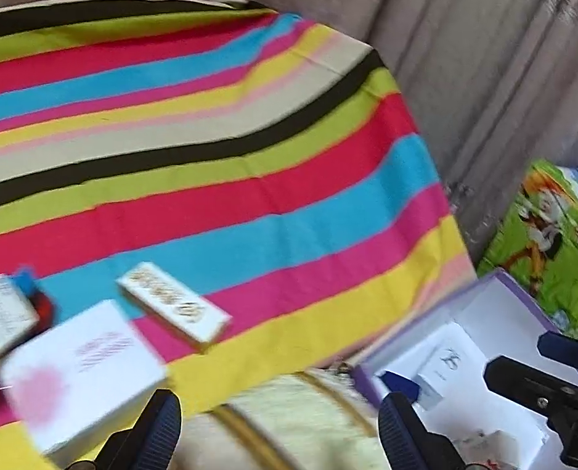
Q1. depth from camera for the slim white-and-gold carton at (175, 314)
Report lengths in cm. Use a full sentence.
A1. Along the camera's viewing axis, the slim white-and-gold carton at (175, 314) is 24.3 cm out.

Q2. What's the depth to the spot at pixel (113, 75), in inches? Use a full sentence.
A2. From the viewpoint of this photo, the spot at pixel (113, 75) is 20.3 in away.

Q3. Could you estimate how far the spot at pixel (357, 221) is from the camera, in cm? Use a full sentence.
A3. In this image, the depth of the spot at pixel (357, 221) is roughly 39.6 cm.

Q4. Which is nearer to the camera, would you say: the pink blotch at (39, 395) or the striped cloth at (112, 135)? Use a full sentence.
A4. From the camera's viewpoint, the closer of the pink blotch at (39, 395) and the striped cloth at (112, 135) is the pink blotch.

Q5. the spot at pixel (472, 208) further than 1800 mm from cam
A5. No.

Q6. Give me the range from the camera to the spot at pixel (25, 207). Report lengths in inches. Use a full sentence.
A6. The spot at pixel (25, 207) sits 11.5 in from the camera.

